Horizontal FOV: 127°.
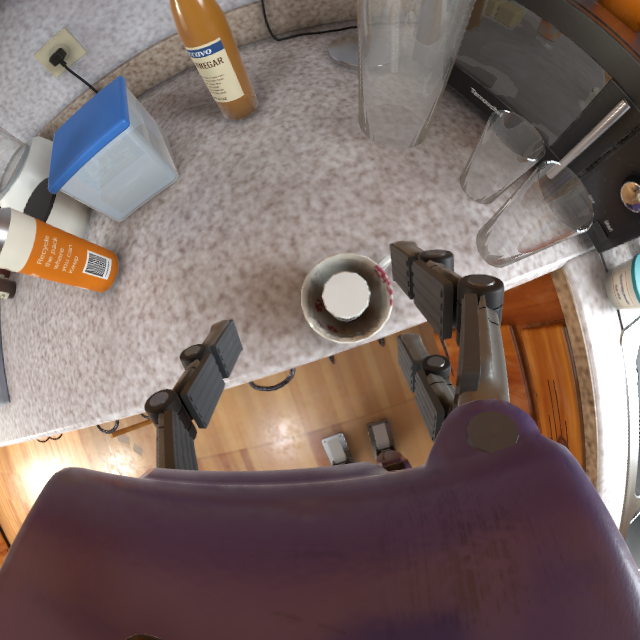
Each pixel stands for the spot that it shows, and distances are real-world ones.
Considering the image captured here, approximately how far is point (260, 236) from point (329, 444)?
104.7 centimetres

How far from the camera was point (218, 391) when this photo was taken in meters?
0.12

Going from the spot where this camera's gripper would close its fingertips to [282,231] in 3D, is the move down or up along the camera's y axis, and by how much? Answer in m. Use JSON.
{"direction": "up", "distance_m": 0.115}

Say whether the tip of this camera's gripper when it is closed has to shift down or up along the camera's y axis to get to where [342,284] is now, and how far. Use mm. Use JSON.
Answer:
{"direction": "up", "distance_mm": 38}

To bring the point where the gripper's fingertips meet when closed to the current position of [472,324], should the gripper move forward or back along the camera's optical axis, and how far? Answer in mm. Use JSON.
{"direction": "back", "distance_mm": 88}

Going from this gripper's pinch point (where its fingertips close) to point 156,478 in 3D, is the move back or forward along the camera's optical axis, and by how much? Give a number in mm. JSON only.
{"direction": "back", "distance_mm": 108}

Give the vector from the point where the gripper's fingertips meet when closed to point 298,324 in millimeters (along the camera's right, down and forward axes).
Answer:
(-21, -2, 178)

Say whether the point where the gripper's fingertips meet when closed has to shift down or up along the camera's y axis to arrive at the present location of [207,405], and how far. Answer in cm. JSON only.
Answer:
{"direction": "down", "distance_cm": 2.9}

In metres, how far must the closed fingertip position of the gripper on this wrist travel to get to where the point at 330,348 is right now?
0.18

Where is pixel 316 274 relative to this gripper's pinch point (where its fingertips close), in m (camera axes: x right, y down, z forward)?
(-0.001, -0.051, 0.131)

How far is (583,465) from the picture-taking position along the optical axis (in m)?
0.32

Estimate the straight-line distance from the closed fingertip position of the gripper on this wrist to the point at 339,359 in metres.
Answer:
1.09

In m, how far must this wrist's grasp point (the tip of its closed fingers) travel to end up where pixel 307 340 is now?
0.18

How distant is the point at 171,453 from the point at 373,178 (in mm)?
359

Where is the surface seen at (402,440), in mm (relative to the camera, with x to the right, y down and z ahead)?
(364, 532, 1163)

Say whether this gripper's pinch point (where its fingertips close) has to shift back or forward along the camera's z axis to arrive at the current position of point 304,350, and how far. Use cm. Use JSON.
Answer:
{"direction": "forward", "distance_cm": 17.5}

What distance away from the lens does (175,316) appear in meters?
0.34

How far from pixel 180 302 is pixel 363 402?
3.284 feet

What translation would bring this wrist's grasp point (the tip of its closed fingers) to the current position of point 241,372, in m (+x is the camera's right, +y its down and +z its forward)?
(-0.089, 0.054, 0.180)

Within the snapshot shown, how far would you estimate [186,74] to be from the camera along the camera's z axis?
1.280 feet
